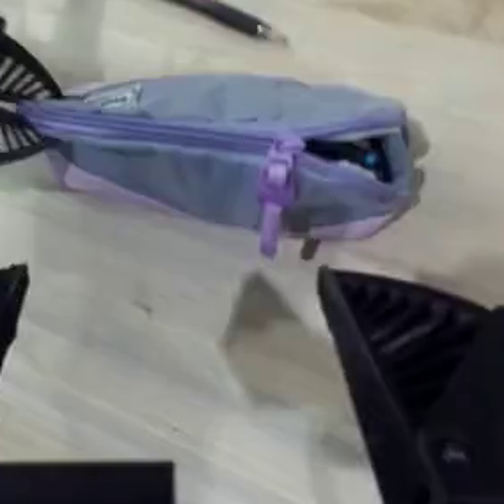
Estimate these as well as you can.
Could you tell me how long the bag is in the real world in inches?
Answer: 8.4
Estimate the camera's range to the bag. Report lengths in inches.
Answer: 12.3
